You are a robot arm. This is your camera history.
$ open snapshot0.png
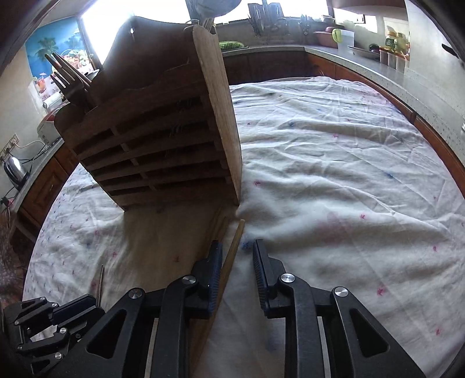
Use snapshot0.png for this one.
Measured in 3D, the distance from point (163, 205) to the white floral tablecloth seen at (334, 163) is 7.0 inches.
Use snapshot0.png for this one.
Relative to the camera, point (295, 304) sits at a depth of 2.4 inches.
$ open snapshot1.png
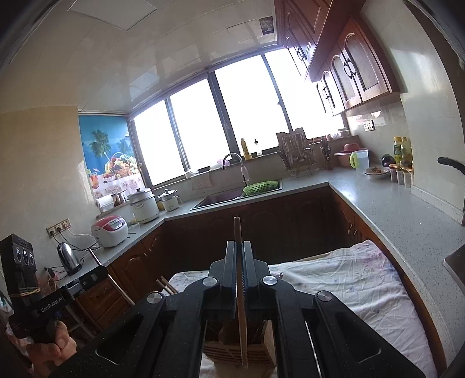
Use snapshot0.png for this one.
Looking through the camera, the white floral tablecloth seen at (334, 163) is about 6.3 inches away.
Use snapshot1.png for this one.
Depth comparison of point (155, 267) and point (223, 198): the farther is point (223, 198).
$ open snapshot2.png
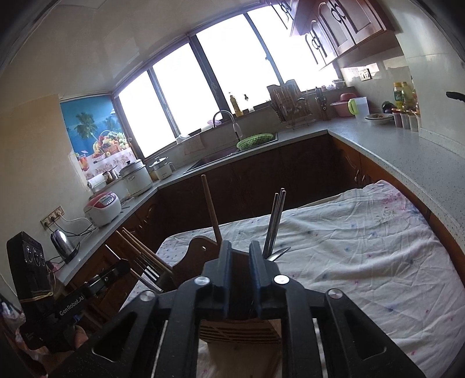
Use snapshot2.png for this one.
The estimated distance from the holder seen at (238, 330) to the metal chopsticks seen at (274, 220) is 5.3 inches.
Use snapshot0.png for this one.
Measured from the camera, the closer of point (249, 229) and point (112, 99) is point (112, 99).
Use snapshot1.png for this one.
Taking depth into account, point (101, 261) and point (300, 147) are 69.9 inches apart.
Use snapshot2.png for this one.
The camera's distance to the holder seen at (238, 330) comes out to 6.5 inches.
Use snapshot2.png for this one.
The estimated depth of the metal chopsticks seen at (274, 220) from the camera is 6.2 inches.
